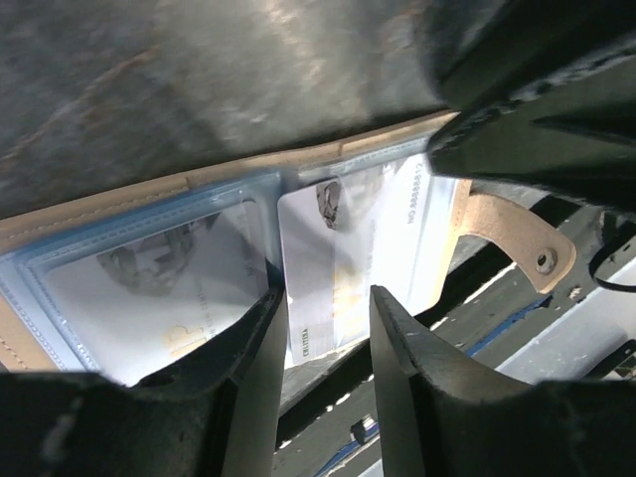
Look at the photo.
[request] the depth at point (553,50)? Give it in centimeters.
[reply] Somewhere near 8.0 cm.
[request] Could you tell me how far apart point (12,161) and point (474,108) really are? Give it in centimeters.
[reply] About 10.4 cm.
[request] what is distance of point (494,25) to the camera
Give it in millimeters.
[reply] That's 108 mm.
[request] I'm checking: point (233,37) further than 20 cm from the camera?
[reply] No.
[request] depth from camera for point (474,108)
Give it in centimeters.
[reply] Depth: 10.1 cm.
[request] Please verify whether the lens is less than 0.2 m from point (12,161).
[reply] Yes.
